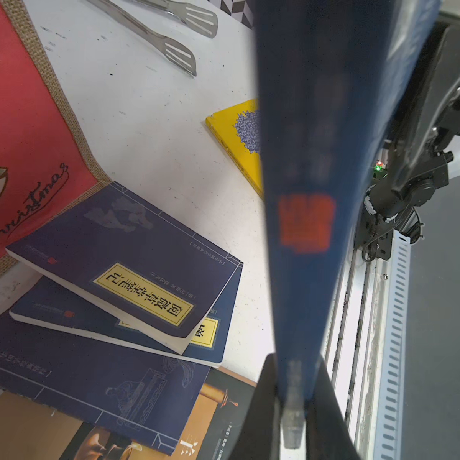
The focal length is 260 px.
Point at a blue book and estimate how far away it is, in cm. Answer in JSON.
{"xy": [114, 250], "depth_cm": 28.7}
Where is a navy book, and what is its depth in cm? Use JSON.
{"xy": [50, 307], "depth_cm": 24.2}
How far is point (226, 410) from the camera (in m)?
0.274
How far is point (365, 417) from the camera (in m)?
0.346
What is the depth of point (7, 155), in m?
0.201
